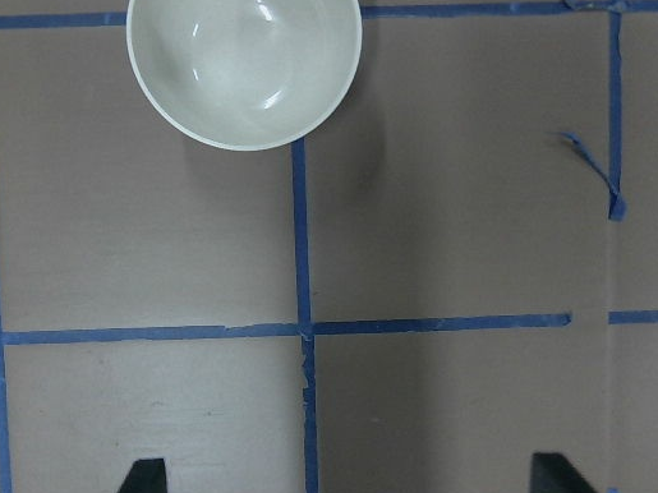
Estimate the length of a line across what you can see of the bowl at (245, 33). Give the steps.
Actual size ≈ 14.9 cm
Edge pixels: (128, 49), (359, 49)
Size in pixels = 359 − 128 = 231 px
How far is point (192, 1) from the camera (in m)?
0.421
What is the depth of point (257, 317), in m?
0.461
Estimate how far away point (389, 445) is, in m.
0.469
